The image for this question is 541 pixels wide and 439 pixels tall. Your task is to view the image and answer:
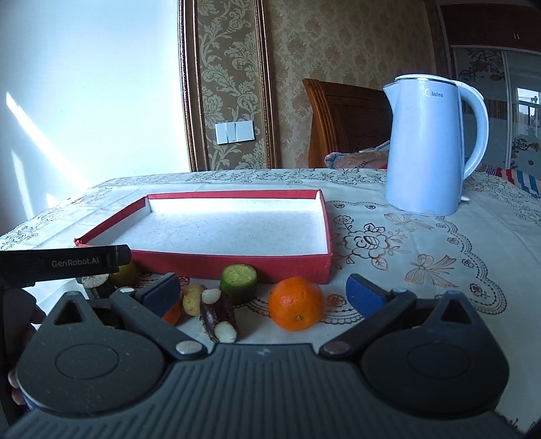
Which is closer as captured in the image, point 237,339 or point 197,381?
point 197,381

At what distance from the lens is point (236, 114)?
3.392 ft

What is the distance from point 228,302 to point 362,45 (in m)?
1.820

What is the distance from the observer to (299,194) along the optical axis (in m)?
0.391

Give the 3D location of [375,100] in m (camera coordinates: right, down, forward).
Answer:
(0.728, -0.732, 1.401)

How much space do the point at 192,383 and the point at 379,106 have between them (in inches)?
68.60

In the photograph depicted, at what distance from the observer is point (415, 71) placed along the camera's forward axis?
1.699 metres

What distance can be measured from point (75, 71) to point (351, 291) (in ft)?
3.888

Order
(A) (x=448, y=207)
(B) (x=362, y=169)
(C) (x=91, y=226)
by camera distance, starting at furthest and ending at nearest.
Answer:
(B) (x=362, y=169) > (C) (x=91, y=226) > (A) (x=448, y=207)

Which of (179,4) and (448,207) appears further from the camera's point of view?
(179,4)

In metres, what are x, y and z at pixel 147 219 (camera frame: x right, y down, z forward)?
(-0.204, 0.010, 0.417)

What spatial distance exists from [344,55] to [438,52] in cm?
167.1

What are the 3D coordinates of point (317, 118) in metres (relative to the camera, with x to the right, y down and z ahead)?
(0.276, -0.484, 1.190)

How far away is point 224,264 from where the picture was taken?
0.236 m

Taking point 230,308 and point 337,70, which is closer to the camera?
point 230,308

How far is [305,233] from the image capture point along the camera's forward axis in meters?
0.329

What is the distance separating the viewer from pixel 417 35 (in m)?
1.616

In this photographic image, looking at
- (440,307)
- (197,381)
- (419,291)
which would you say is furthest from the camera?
(419,291)

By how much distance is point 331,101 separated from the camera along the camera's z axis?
1.207 metres

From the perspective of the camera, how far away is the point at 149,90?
870 millimetres

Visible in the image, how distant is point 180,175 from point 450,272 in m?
0.725

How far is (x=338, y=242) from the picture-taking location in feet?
0.990

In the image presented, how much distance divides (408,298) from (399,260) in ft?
0.662
